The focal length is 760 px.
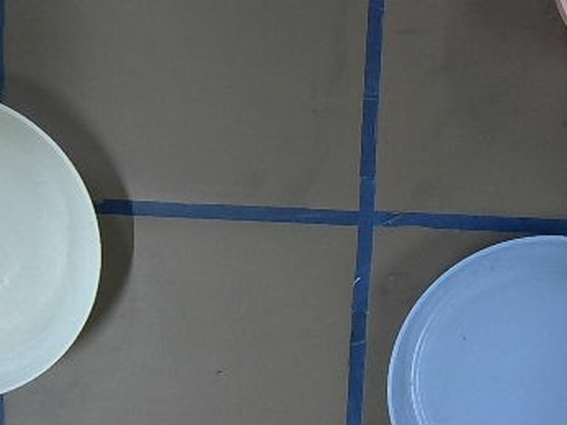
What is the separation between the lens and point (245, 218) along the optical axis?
50.3 cm

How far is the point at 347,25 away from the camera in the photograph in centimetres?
49.1

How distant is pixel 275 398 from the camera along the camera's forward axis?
512mm

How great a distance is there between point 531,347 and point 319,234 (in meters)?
0.161

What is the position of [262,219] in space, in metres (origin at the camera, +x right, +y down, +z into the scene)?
(-0.014, 0.005, 0.502)

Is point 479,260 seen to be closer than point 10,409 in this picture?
Yes

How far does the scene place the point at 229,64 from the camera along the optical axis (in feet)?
1.626

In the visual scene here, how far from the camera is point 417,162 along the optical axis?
496 millimetres

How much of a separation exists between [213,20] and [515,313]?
274 mm

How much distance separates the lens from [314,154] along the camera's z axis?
0.498m

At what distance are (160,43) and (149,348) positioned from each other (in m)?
0.202

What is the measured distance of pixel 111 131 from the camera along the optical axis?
0.503 m

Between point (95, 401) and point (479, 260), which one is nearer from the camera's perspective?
point (479, 260)

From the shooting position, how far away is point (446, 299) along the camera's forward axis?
1.615 ft

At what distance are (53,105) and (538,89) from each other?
0.314m

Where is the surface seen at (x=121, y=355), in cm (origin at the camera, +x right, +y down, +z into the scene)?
(-11.0, 9.7, 51.3)

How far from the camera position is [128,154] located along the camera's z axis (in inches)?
19.81

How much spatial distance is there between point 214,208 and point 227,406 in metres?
0.136

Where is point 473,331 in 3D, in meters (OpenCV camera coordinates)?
(0.126, 0.079, 0.498)

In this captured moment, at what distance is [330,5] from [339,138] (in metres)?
0.083
